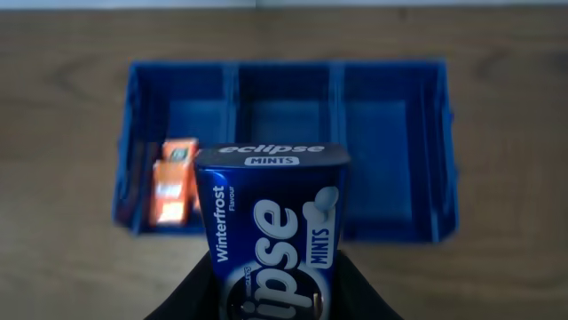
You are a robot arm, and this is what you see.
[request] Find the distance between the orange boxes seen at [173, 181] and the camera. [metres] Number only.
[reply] 0.299
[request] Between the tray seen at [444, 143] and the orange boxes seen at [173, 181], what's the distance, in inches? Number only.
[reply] 10.3
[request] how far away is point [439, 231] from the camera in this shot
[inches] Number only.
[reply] 10.4
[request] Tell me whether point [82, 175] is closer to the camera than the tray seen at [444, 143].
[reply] no
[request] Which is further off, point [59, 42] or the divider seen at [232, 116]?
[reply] point [59, 42]
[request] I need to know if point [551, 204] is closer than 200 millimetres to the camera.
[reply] no
